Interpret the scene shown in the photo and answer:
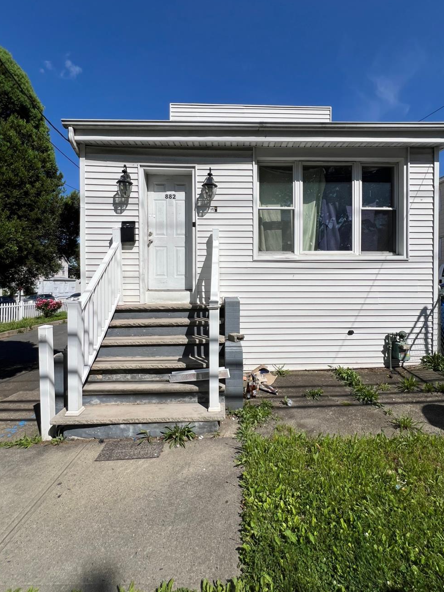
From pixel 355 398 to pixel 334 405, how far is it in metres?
0.40

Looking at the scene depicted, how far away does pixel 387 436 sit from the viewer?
2931 mm

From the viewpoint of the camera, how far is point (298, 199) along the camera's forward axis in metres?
4.74

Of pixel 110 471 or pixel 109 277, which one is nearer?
pixel 110 471

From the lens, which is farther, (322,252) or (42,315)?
(42,315)

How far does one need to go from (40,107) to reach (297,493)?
6.00m

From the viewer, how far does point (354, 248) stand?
484 centimetres

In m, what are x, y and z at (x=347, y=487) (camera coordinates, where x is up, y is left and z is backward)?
(-1.40, -0.93, -2.16)

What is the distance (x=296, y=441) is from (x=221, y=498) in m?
0.92

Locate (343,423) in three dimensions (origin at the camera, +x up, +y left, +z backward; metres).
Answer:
(-1.39, -1.35, -3.20)

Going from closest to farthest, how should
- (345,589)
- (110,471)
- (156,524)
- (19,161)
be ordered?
1. (345,589)
2. (156,524)
3. (110,471)
4. (19,161)

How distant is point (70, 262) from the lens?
673 centimetres

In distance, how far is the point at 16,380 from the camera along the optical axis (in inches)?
206

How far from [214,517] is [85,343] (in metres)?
2.12

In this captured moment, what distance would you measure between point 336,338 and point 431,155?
352cm

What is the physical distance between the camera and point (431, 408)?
137 inches

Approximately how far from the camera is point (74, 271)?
28.2m

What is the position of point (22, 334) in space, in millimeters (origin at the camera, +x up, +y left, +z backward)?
(-1389, 7381, -10883)

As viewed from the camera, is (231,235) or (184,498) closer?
(184,498)

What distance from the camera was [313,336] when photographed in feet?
16.0

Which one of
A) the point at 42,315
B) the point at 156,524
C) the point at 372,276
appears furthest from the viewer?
the point at 42,315

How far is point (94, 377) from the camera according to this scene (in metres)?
3.63

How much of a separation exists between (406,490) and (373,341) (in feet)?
10.3
